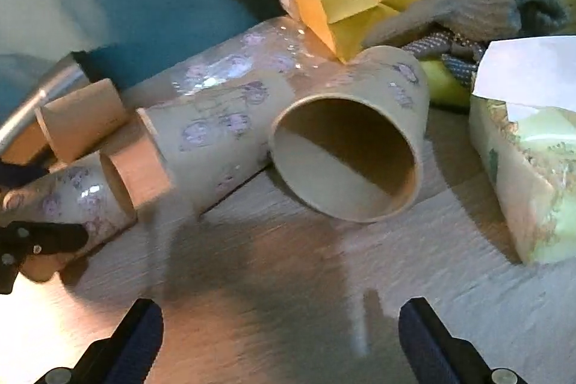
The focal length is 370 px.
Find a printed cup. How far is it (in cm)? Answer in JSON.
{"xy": [210, 138], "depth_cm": 19.2}
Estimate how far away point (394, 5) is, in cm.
26.2
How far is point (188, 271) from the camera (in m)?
0.204
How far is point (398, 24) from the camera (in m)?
0.227
